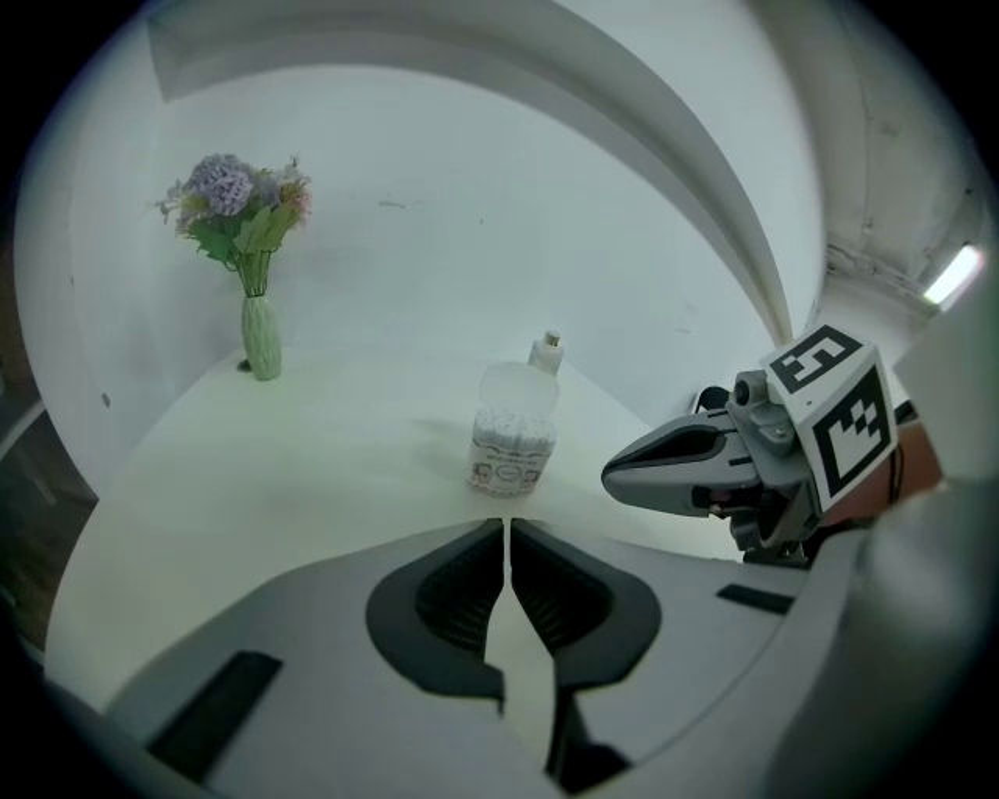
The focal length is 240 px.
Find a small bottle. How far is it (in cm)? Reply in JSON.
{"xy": [547, 353], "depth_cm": 45.1}
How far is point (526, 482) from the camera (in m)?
0.219
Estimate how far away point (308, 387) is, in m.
0.292
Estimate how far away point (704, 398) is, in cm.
113.1
